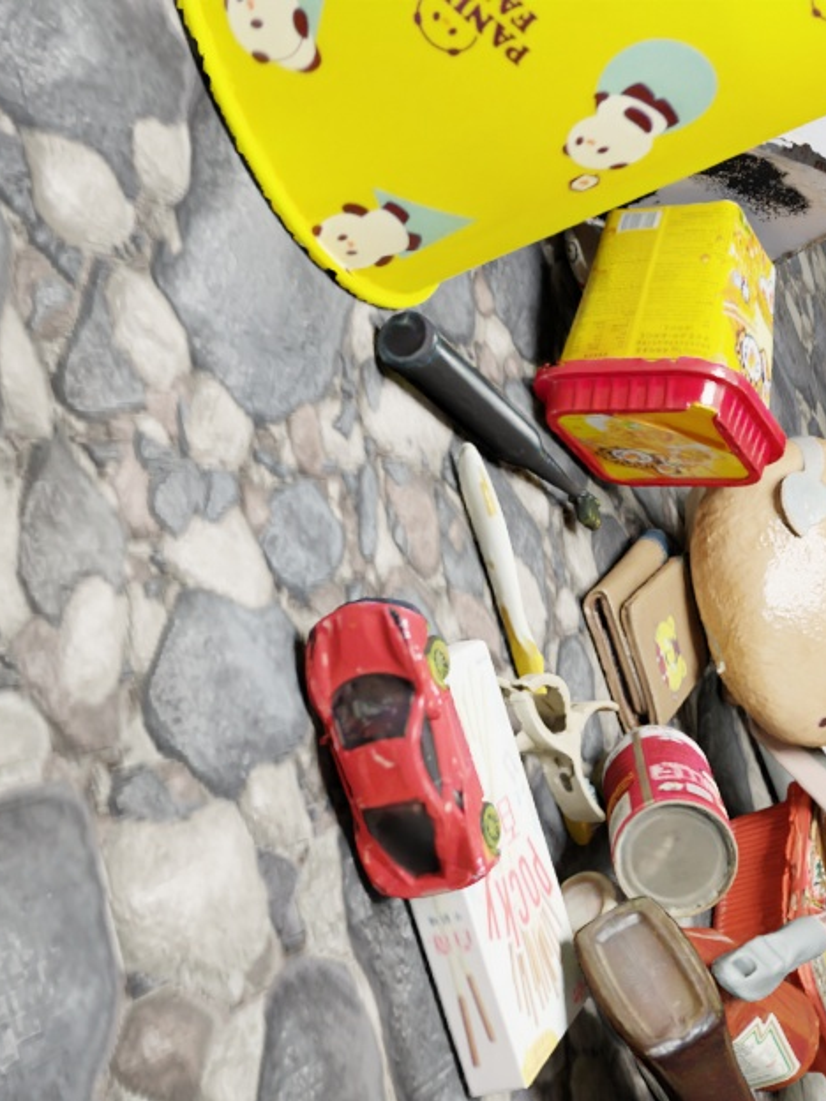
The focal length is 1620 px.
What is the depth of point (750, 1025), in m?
0.742
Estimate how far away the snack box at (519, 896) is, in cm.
62.2
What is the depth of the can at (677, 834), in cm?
74.4
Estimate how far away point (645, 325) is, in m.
0.796
